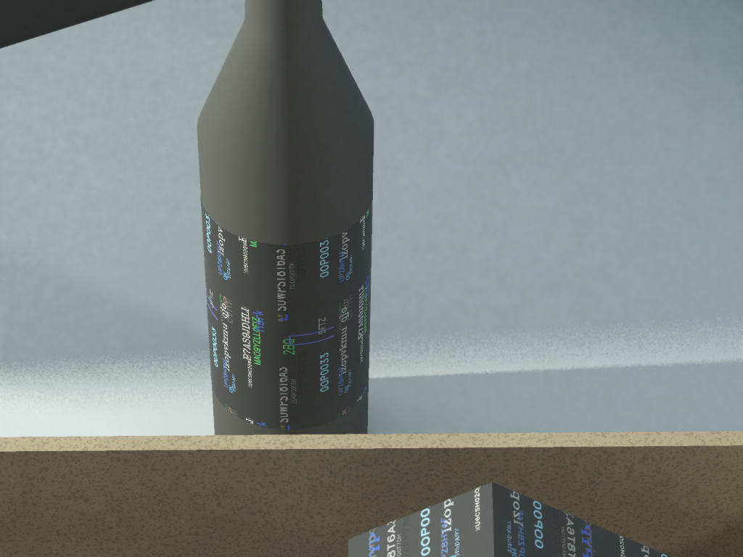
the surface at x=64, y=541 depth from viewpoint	25.0 inches.
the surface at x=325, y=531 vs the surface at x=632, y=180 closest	The surface at x=325, y=531.
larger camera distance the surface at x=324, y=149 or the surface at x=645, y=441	The surface at x=324, y=149.
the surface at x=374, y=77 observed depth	43.6 inches.
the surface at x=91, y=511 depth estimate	24.6 inches.
